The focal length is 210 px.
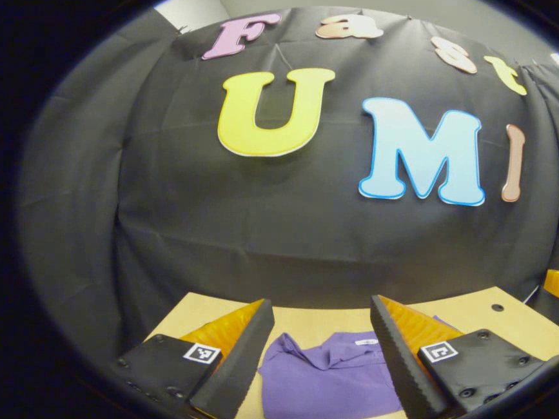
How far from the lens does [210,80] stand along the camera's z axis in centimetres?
59.7

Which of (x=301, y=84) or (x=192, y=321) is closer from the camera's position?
(x=192, y=321)

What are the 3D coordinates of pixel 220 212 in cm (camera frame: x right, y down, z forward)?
(-17.4, 0.9, 58.3)

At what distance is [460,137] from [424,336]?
62.4cm

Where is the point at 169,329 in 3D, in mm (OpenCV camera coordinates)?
(-299, 330, 380)

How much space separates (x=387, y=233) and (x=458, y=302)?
0.406 m

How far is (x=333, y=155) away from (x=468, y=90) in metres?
0.571

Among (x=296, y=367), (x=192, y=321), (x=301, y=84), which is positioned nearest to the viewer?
(x=296, y=367)

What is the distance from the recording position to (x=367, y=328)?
0.413 m

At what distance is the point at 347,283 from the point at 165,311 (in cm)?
81.0

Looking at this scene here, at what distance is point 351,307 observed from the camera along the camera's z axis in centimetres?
52.8

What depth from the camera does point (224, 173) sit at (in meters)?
0.577

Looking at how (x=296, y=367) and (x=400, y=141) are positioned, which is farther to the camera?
(x=400, y=141)

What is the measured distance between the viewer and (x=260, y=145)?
0.554m

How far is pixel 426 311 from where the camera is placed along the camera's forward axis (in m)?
0.421

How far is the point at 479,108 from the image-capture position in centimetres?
34.4

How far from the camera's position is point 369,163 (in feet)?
1.595

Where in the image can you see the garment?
[329,381]
